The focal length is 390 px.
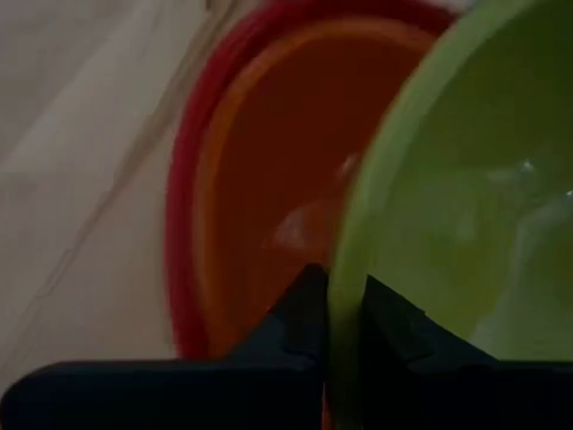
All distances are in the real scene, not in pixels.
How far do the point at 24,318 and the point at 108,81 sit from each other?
5.14 inches

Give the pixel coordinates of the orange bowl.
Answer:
(270, 215)

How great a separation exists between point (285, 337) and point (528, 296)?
11.5 cm

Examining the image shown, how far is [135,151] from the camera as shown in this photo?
218mm

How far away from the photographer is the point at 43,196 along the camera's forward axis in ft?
0.627

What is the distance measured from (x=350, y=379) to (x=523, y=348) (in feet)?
0.301

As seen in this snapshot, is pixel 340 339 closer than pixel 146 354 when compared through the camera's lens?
Yes

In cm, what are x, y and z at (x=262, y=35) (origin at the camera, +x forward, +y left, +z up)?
(14.8, 0.9, 6.8)

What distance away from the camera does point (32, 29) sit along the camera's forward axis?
214mm

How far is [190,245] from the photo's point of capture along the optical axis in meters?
0.119

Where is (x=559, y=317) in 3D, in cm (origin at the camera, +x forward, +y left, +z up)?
(13.8, -10.3, -3.8)

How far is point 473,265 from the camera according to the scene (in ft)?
0.430

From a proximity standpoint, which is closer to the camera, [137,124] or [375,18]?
[375,18]

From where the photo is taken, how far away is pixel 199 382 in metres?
0.036

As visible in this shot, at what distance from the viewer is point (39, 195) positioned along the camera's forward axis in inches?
7.51

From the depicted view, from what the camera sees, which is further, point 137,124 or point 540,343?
point 137,124

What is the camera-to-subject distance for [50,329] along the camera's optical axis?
0.176 metres

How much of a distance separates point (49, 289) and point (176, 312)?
0.323 feet
